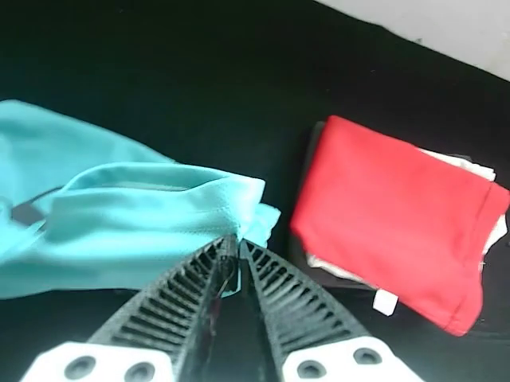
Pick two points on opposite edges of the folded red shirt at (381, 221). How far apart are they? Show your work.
Physical size ≈ 17.0 cm
Edges: (299, 194), (483, 256)
Size in pixels = √((483 − 299)² + (256 − 194)²) = 194 px
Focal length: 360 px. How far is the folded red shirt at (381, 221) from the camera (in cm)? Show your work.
Depth = focal length × physical size ÷ size in pixels = 360 × 17.0 ÷ 194 = 31.5 cm
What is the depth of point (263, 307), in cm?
9.4
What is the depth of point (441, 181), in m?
0.320
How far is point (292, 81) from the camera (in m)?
0.380
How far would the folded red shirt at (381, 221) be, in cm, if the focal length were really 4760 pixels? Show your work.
Depth = focal length × physical size ÷ size in pixels = 4760 × 17.0 ÷ 194 = 417.1 cm
